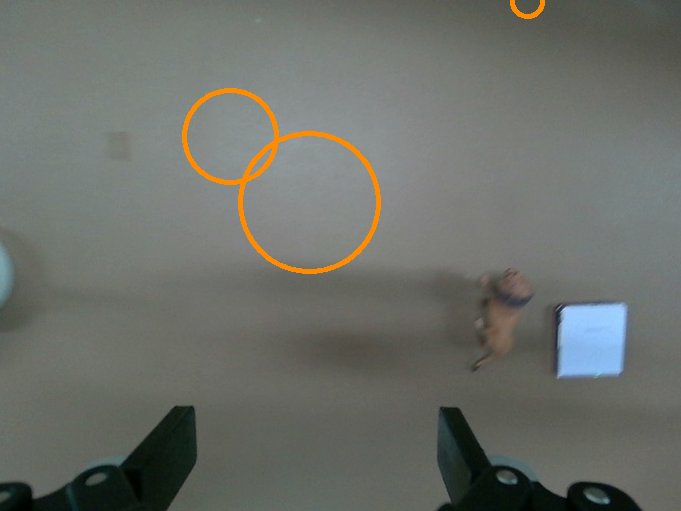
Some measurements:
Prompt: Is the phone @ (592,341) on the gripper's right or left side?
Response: Right.

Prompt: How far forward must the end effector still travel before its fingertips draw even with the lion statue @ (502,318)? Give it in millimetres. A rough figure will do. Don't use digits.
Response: Two hundred sixty millimetres.

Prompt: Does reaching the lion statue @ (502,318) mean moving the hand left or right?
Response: Right.

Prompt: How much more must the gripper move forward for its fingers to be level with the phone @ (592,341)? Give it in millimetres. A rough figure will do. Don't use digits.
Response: Three hundred six millimetres.

